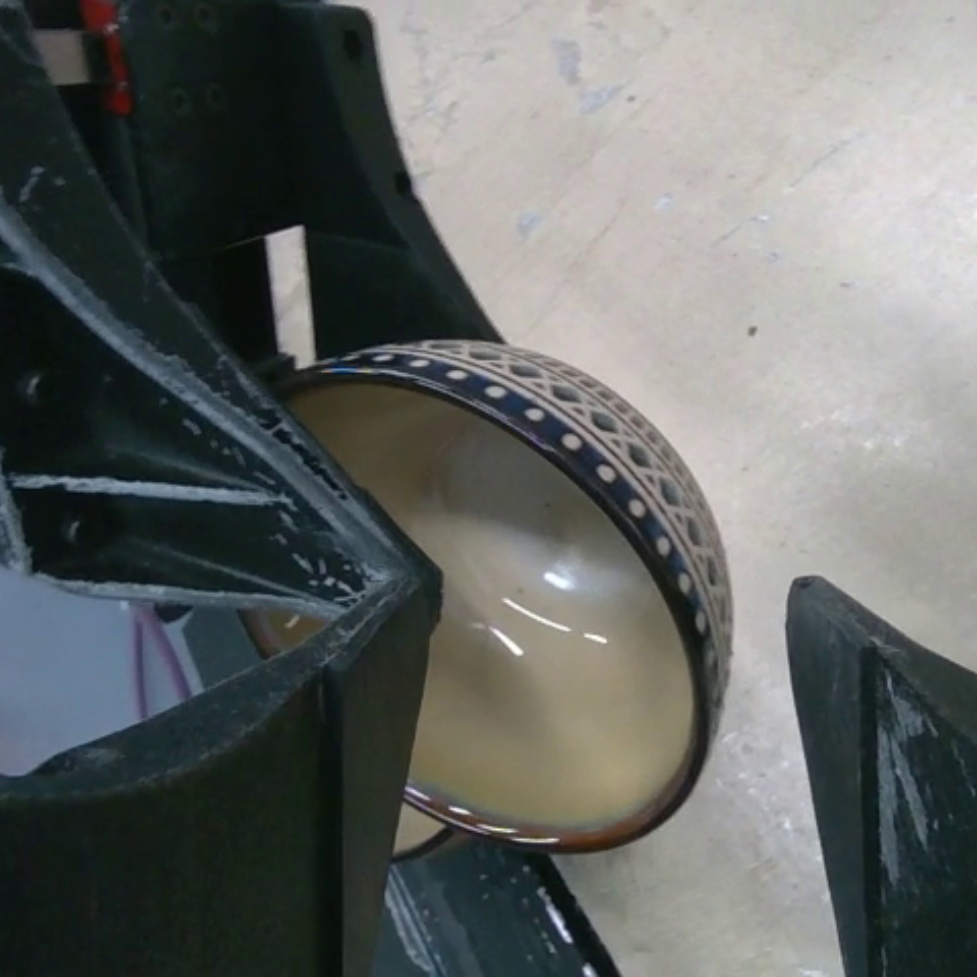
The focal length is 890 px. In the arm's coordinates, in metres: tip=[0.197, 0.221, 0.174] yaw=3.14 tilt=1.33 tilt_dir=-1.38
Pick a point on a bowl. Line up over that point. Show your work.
Bowl: pixel (615, 621)
Where the gripper would land: (939, 704)
Error right in the image: about -0.018 m
Error up in the image: about 0.003 m
Image right, in the arm's axes = (cos(yaw), sin(yaw)) = (cos(3.14), sin(3.14)) = (-1.000, 0.002)
Image up, in the arm's axes = (-sin(yaw), cos(yaw)) = (-0.002, -1.000)
Move = error right * image right + error up * image up = -0.018 * (-1.000, 0.002) + 0.003 * (-0.002, -1.000) = (0.018, -0.003) m
Target = tip + move = (0.197, 0.221) + (0.018, -0.003) = (0.215, 0.218) m
Length of the move = sqrt(0.018^2 + (-0.003)^2) = 0.018 m
Lined up to begin with (within 0.02 m)? 0.018 < 0.02, so yes
